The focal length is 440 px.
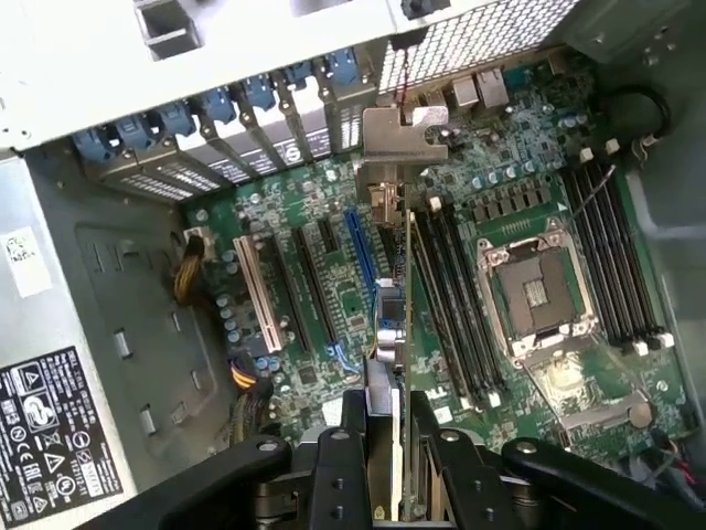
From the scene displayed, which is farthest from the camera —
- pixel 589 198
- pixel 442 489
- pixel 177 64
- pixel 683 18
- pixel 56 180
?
pixel 589 198

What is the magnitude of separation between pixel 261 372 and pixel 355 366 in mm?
69

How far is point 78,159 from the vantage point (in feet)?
0.69

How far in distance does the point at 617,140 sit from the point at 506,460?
30.7 centimetres

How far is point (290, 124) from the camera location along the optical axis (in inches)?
8.99

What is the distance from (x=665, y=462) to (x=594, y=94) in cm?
27.0

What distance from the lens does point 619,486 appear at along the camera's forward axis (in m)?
0.08

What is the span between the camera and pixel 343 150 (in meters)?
0.32

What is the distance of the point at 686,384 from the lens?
0.33m

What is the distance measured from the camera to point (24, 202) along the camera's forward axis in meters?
0.17

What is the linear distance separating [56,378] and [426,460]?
15.7cm

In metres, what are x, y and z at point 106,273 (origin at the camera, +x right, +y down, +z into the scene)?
(-0.119, 0.002, 0.208)

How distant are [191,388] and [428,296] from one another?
17.3cm

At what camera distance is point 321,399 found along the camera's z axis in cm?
32.5

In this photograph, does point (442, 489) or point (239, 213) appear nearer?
point (442, 489)

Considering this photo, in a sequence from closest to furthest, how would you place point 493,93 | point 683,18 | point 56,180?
1. point 56,180
2. point 683,18
3. point 493,93

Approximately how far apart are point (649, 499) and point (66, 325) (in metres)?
0.20

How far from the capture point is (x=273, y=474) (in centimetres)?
9.5

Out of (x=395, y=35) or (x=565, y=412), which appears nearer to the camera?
(x=395, y=35)

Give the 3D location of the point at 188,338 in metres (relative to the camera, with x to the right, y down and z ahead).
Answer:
(-0.105, 0.044, 0.277)

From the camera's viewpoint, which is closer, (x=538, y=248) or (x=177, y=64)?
(x=177, y=64)

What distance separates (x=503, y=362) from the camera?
1.068ft

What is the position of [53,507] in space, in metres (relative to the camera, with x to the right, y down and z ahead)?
(-0.123, 0.098, 0.177)
